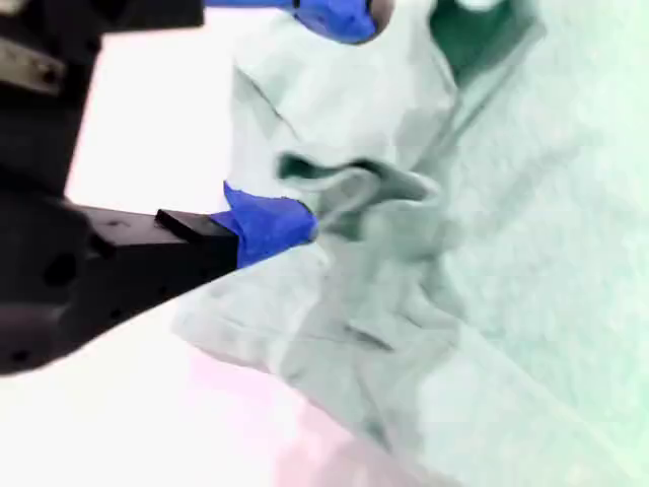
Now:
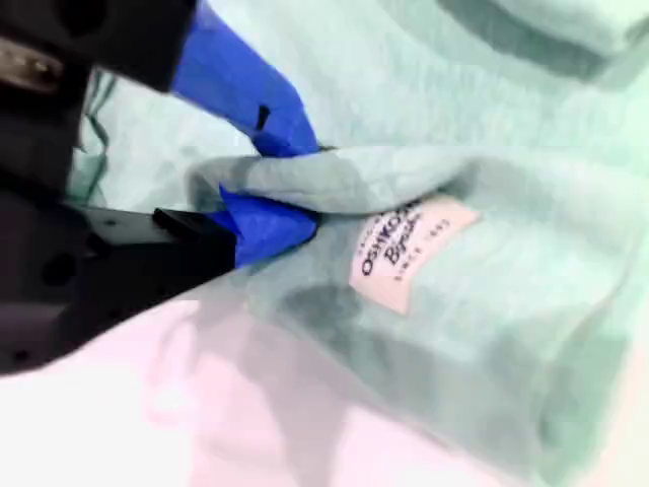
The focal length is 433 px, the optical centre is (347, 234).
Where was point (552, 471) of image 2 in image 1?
out of view
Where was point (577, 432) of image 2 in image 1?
out of view
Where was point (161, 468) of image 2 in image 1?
out of view
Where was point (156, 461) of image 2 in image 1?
out of view
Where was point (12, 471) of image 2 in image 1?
out of view
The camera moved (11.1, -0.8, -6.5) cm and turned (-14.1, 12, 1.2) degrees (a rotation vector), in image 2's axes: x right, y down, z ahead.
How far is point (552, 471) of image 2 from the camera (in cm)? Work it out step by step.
In image 1: out of view, so can't triangulate
Depth ≈ 8.6 cm
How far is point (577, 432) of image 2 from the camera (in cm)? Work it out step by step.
In image 1: out of view, so can't triangulate
Depth ≈ 8.4 cm
